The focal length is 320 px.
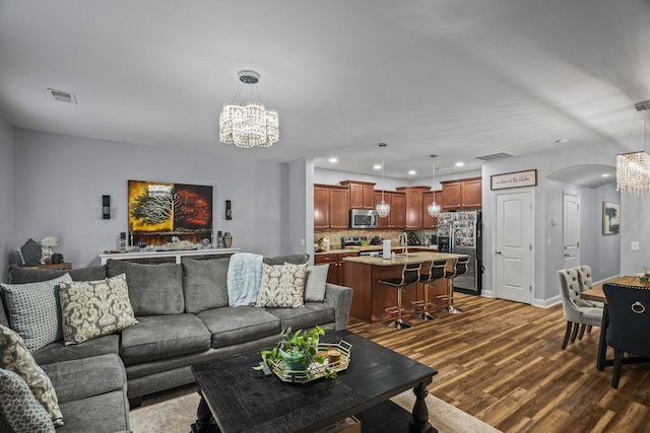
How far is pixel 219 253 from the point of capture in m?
5.54

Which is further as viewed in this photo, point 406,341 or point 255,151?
point 255,151

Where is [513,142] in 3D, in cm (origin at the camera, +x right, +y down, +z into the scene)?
(290, -114, 496)

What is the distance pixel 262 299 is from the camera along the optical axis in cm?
350

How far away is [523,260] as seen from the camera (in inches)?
229

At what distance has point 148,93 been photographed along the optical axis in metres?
3.19

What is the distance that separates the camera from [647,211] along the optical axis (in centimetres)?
446

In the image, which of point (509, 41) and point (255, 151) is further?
point (255, 151)

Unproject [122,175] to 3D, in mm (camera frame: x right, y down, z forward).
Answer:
(-3183, -638, 5070)

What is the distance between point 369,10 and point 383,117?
77.4 inches

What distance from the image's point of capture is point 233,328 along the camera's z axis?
115 inches

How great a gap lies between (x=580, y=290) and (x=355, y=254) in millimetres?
3838

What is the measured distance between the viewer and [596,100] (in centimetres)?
328

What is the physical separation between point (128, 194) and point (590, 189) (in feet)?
29.7

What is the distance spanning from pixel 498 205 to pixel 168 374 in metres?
6.04

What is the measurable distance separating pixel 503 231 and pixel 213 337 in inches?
218

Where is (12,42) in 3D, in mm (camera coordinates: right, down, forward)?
(-2207, -1235, 2281)

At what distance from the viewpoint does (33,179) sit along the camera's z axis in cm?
445

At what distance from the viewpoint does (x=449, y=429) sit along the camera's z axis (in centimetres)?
224

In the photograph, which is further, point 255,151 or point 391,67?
point 255,151

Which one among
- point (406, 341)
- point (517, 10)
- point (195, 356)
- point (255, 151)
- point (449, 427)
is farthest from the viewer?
point (255, 151)

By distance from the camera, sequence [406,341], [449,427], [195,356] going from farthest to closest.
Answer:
[406,341] > [195,356] > [449,427]

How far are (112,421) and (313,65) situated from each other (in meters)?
2.63
